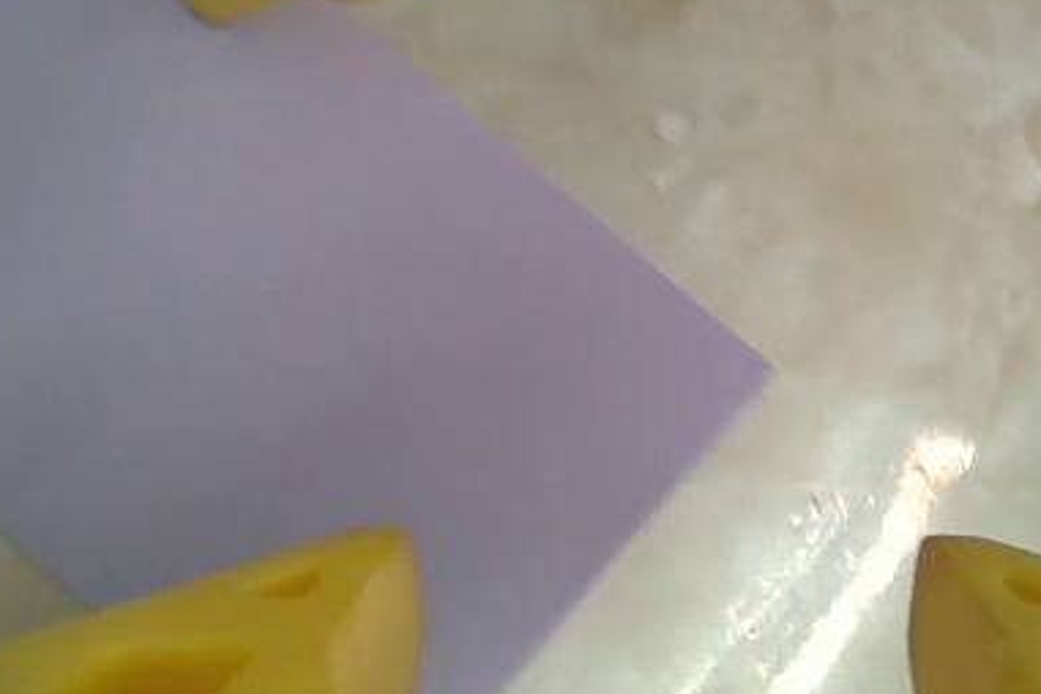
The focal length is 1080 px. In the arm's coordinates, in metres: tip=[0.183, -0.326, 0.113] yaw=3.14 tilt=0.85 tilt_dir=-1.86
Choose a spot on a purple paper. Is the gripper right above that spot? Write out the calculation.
Purple paper: at (203, 296)
Going straight down, the gripper lands at: (484, 585)
Gap right in the image ≈ -0.052 m
Gap up in the image ≈ 0.047 m
Image right, in the arm's axes = (cos(yaw), sin(yaw)) = (cos(3.14), sin(3.14)) = (-1.000, 0.002)
Image up, in the arm's axes = (-sin(yaw), cos(yaw)) = (-0.002, -1.000)
Move = gap right × image right + gap up × image up = -0.052 × (-1.000, 0.002) + 0.047 × (-0.002, -1.000) = (0.052, -0.047) m
New position = tip + move = (0.183, -0.326) + (0.052, -0.047) = (0.235, -0.373) m
Length of the move = √(0.052² + (-0.047)²) = 0.070 m
Lined up (within 0.02 m)? 0.070 ≥ 0.02, so no
